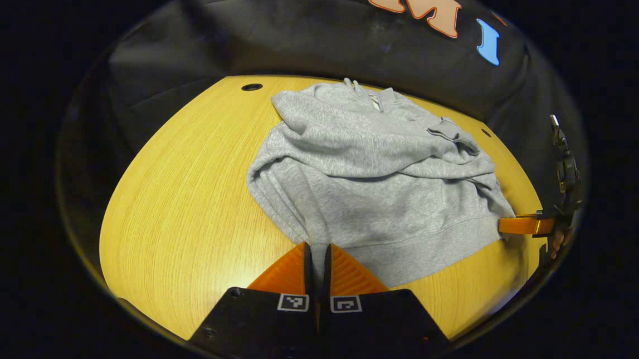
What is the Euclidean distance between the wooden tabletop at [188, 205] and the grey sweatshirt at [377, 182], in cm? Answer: 22.1 centimetres
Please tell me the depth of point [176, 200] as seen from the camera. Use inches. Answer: 6.3 inches
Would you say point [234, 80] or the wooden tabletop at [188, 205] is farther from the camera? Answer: point [234, 80]
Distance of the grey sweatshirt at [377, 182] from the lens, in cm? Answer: 20.0 centimetres
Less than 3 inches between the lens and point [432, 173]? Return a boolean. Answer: false
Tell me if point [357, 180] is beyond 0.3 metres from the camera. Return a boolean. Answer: false
